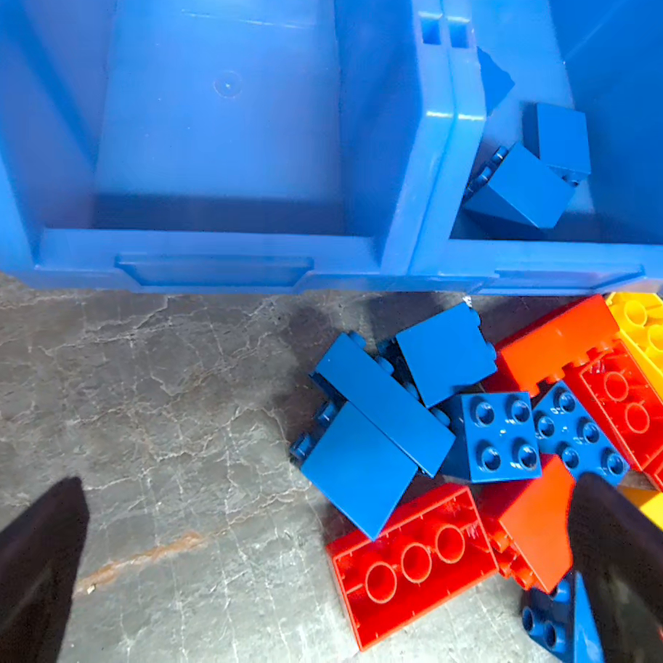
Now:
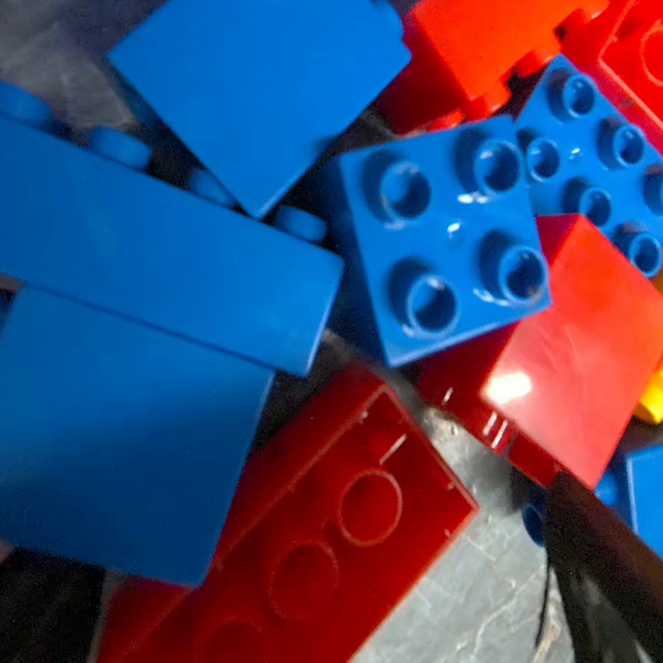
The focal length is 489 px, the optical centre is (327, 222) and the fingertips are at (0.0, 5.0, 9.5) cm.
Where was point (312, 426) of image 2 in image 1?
[430, 497]
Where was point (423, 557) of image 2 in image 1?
[469, 578]
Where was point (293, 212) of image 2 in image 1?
[439, 411]
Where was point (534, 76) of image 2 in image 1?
[549, 386]
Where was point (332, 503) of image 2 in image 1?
[433, 533]
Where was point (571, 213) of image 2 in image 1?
[556, 455]
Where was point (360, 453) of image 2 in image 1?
[449, 516]
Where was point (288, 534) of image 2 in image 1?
[412, 537]
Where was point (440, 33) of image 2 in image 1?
[510, 359]
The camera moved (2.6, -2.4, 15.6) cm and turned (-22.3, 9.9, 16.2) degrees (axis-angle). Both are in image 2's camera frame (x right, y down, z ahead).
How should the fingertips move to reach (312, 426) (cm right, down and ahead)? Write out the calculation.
Match in image 1: (430, 497)
Lens distortion: small, but non-square pixels can throw off triangulation
Depth ≈ 9.4 cm
Right of the camera ≈ -0.3 cm
Down from the camera ≈ 3.7 cm
Offset = (right, down, depth) - fingertips = (-0.3, 3.7, 9.4) - (0.0, 5.0, 9.5) = (-0.3, -1.3, -0.1) cm
Between the fingers? maybe
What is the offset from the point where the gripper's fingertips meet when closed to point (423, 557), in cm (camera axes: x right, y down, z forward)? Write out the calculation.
Match in image 1: (469, 578)
Lens distortion: small
With the camera's turn undone = (469, 578) rotated by (22.3, -9.9, -16.2) degrees = (418, 305)
Disparity in y = 305 - 557 = -252 px
Pixels from centre = 305 - 222 = 83 px
Depth = (focal length · move down - pixels from centre · move ahead) / disparity = (489 · (-2.4) - 83 · 15.6) / (-252) = (-1173.6 - 1294.8) / (-252) = -2468.4 / (-252) = 9.8 cm
Right of the camera ≈ 1.9 cm
Down from the camera ≈ 6.3 cm
Offset = (right, down, depth) - fingertips = (1.9, 6.3, 9.8) - (0.0, 5.0, 9.5) = (1.9, 1.3, 0.3) cm
Between the fingers? maybe
